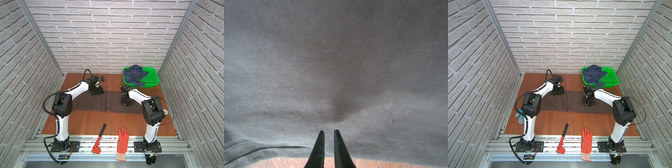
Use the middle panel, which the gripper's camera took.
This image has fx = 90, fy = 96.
Judging by eye, the trousers at (x=331, y=65) are 9.0 centimeters from the camera.
The estimated distance from the trousers at (x=331, y=65) to point (x=313, y=45) is 2.3 centimeters.
Relative to the camera, point (x=376, y=35) sits at a depth of 8.1 centimeters.
Point (x=313, y=45) sits 8.2 centimeters from the camera.
